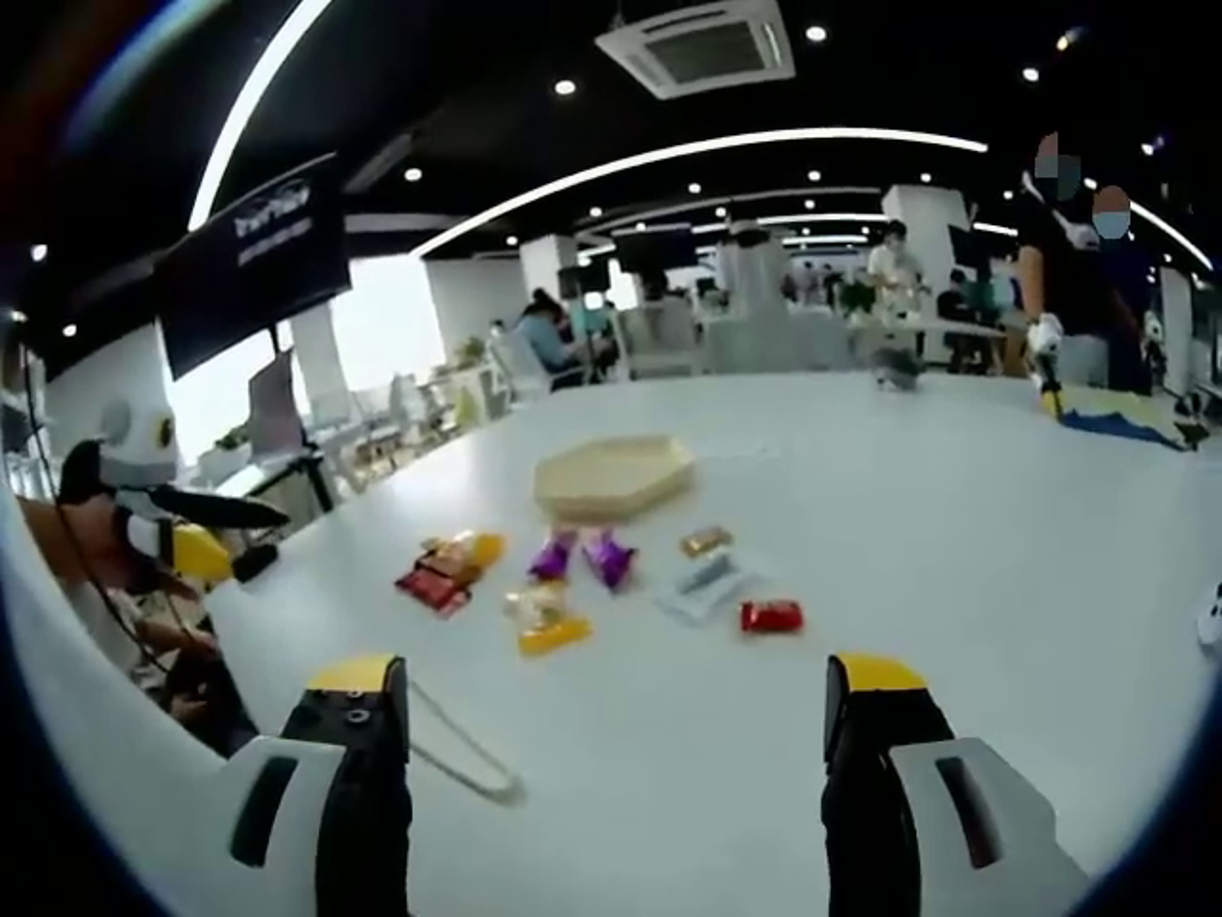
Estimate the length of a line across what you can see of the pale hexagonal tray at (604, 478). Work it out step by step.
True size ≈ 19.6 cm
Opposite edges: (534, 485), (692, 475)
Apparent size = √((692 - 534)² + (485 - 475)²) = 158 px
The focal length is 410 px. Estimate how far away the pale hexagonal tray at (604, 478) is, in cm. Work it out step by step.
Depth = focal length × true size / apparent size = 410 × 19.6 / 158 = 50.9 cm
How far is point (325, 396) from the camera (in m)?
3.539
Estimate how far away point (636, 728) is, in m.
0.194
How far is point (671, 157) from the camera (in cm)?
367.6
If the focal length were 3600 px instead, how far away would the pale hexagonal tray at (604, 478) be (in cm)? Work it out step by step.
Depth = focal length × true size / apparent size = 3600 × 19.6 / 158 = 446.6 cm
